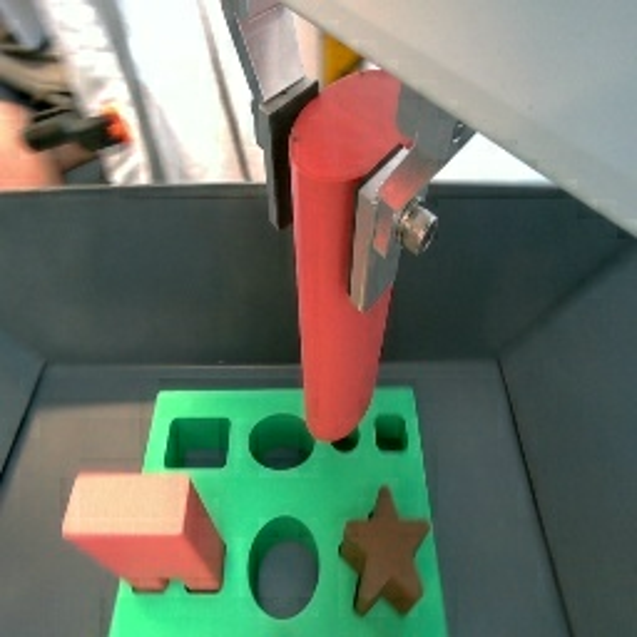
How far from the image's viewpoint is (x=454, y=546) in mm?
332

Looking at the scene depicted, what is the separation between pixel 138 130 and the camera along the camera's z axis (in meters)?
0.351

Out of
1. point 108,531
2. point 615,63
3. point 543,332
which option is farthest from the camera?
point 543,332

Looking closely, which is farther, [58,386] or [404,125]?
[58,386]

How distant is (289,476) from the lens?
31.2 cm

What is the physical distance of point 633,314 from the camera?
1.079 feet

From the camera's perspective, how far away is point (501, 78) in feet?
0.213

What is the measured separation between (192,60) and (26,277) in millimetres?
222

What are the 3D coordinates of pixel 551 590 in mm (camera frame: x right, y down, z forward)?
(197, 168, 316)

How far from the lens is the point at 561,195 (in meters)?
0.325

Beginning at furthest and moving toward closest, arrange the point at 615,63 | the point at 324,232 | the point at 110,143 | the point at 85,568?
1. the point at 110,143
2. the point at 85,568
3. the point at 324,232
4. the point at 615,63

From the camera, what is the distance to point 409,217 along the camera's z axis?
0.115 m

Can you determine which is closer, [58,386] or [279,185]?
[279,185]

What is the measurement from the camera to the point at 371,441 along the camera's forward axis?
12.80 inches

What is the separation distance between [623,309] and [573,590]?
183 mm

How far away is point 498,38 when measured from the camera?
0.063 meters

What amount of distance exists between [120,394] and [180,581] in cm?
18.4

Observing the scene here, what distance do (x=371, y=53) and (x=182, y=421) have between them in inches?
12.23

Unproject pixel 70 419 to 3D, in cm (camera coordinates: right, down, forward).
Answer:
(-24.5, 7.7, 39.2)

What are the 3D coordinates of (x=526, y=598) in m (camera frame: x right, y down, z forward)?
(0.175, 0.171, 0.313)

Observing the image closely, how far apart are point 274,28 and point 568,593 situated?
1.205 ft

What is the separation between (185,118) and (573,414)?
0.421m

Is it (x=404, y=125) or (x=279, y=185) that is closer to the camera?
(x=404, y=125)
